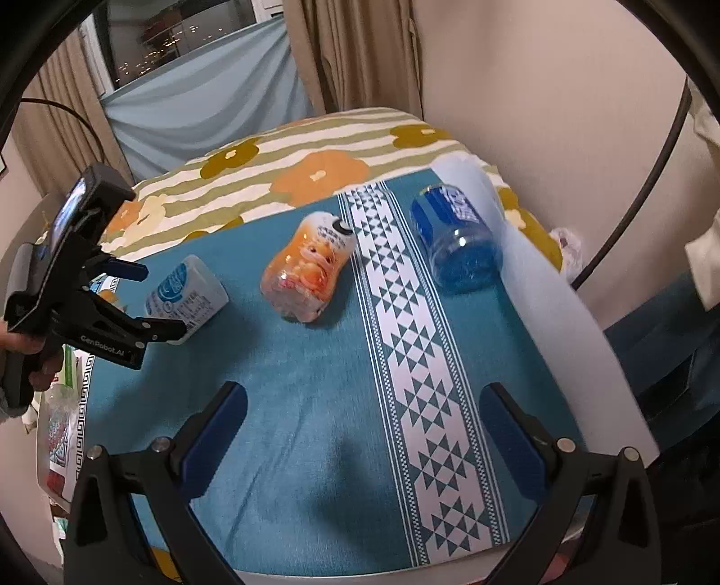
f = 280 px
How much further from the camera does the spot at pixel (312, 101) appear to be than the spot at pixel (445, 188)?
~84.6 centimetres
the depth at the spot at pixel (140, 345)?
~14.0 centimetres
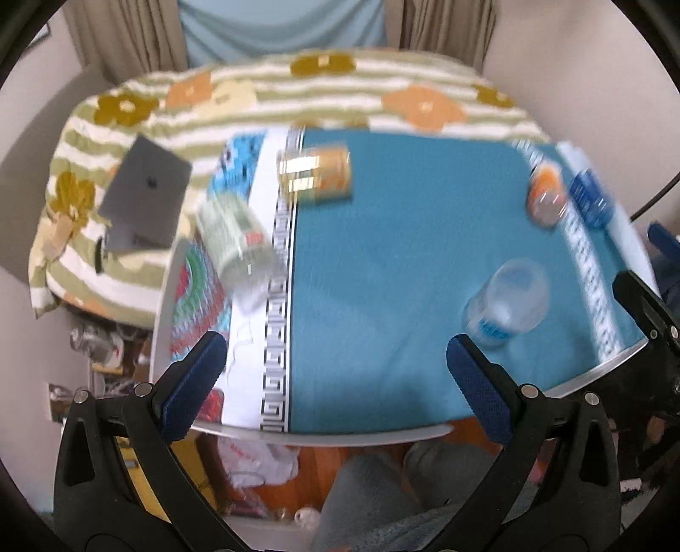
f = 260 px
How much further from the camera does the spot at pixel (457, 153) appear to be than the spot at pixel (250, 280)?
~9.5 centimetres
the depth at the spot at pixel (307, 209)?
~31.8 centimetres
